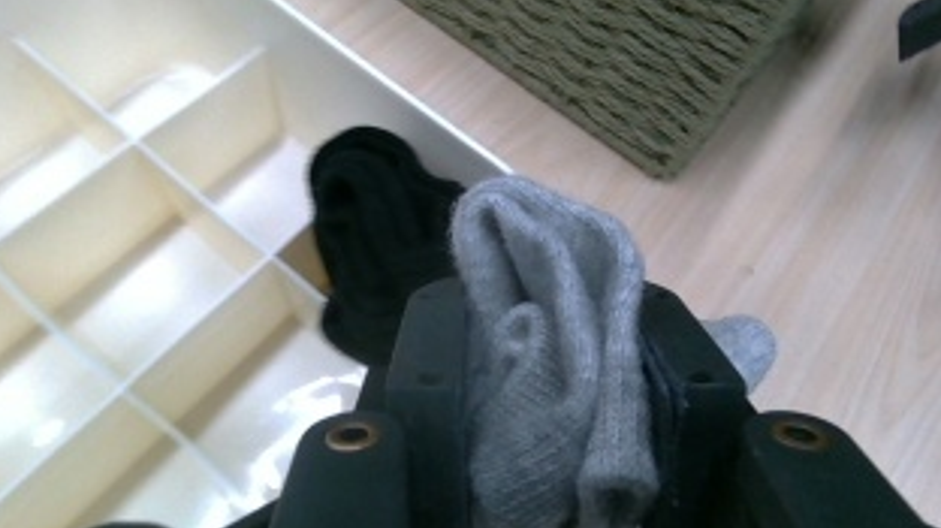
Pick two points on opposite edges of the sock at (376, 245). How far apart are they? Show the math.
True size ≈ 6.5 cm
Opposite edges: (360, 359), (392, 138)
Size in pixels = √((392 - 360)² + (359 - 138)²) = 223 px
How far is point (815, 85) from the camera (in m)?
0.333
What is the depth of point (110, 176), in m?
0.215
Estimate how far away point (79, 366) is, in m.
0.229
